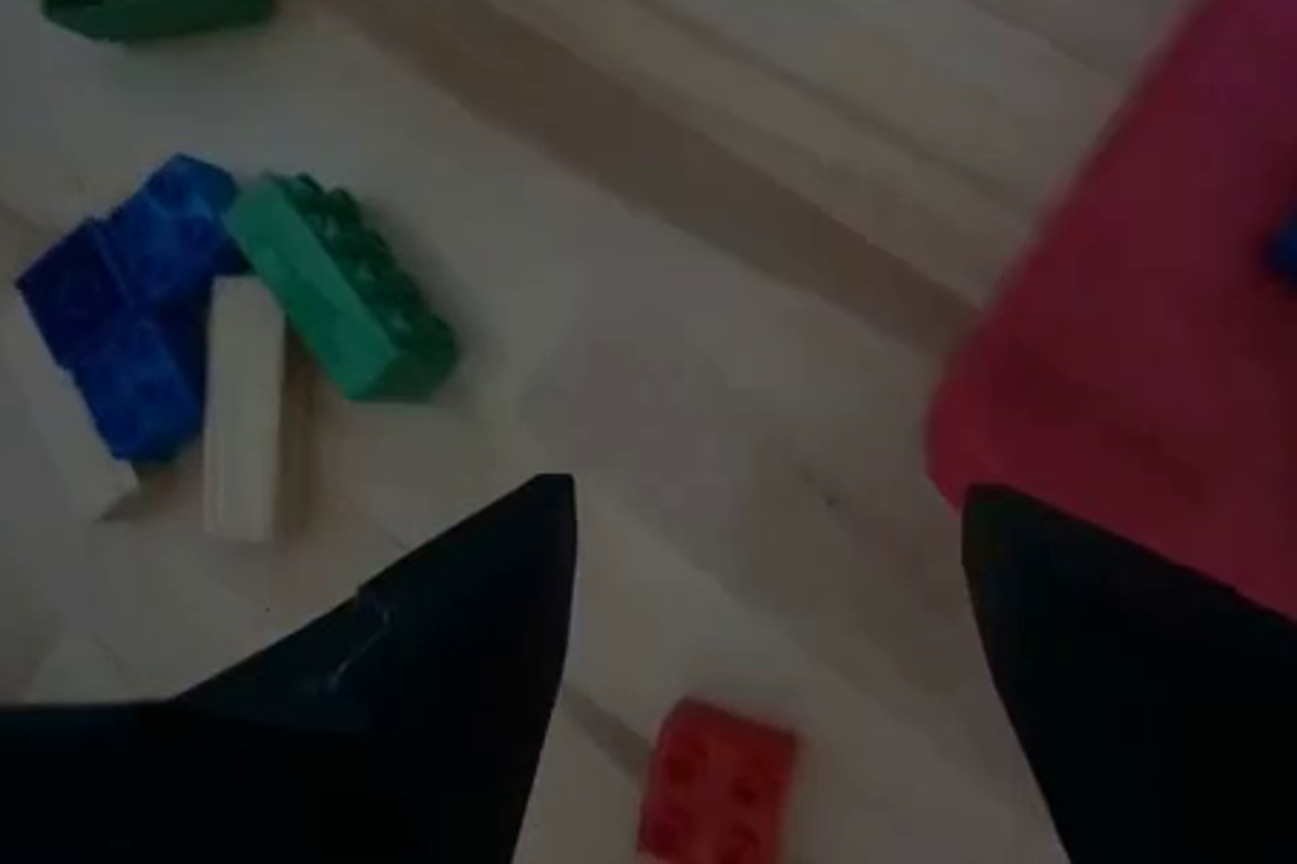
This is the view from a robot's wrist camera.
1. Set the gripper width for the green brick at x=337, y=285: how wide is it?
about 3.3 cm
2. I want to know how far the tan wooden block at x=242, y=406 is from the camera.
about 25.9 cm
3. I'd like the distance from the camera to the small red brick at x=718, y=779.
about 21.8 cm
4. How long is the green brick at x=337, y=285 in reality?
about 7.0 cm
